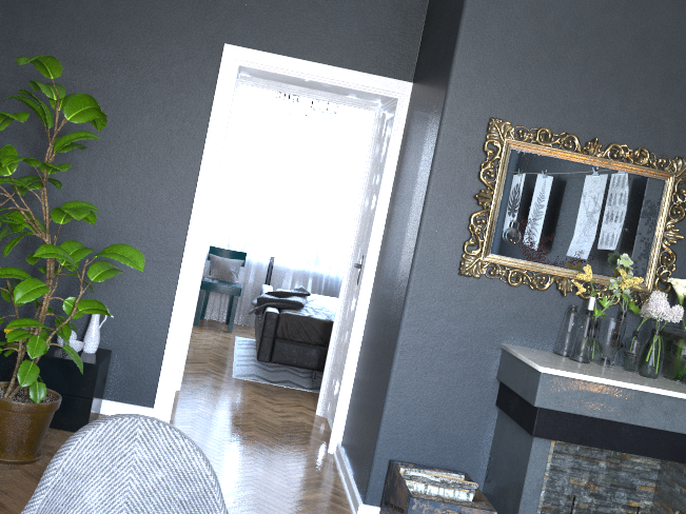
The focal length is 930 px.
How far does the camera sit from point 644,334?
4.65 metres

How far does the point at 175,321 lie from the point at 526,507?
7.82 ft

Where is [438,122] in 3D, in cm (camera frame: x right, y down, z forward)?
(46, -65, 451)

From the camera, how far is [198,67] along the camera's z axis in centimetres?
544

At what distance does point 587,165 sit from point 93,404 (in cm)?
287

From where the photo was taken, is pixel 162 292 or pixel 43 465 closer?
pixel 43 465

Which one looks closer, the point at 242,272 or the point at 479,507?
the point at 479,507

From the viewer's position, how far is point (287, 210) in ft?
33.1

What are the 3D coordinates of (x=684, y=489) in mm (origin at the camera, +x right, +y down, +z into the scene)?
(1570, 1068, 4388)

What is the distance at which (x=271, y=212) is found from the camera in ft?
33.0

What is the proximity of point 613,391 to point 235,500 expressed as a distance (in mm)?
1817

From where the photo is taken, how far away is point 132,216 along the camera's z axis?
5469 mm

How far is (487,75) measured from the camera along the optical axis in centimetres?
447

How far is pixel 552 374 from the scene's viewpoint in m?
3.98

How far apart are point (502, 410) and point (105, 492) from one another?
2461 millimetres

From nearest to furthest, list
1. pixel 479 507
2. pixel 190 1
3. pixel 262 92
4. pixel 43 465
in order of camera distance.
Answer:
pixel 479 507 < pixel 43 465 < pixel 190 1 < pixel 262 92

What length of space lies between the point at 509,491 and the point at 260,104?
656cm

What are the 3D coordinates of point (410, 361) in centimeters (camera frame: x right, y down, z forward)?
(32, 50, 454)

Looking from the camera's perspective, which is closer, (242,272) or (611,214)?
(611,214)

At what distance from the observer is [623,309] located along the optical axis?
454 cm

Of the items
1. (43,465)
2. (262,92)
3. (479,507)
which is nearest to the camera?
(479,507)

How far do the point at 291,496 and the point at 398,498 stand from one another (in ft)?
2.41

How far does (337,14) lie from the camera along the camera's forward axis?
550 centimetres
